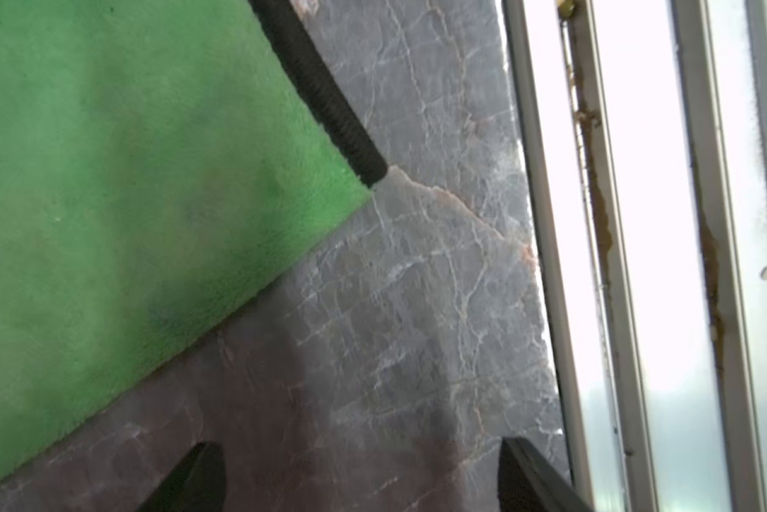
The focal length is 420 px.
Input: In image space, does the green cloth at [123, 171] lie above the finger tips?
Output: yes
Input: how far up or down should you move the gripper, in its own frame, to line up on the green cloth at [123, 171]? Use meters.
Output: up by 0.041
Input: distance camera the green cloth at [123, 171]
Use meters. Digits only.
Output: 0.133
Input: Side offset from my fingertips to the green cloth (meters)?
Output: left by 0.075
